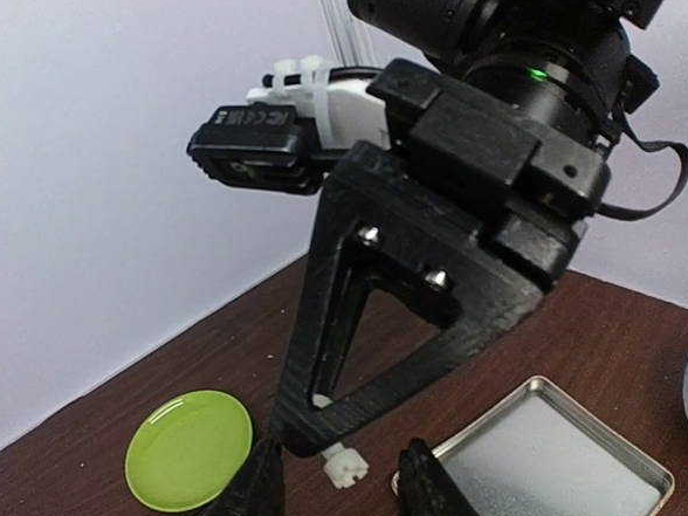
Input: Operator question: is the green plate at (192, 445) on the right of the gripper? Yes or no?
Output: No.
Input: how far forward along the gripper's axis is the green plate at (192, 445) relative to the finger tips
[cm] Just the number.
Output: 18.0
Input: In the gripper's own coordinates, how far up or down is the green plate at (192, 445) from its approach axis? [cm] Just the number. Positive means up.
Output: -24.3
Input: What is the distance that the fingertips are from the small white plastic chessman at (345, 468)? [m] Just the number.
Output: 0.010
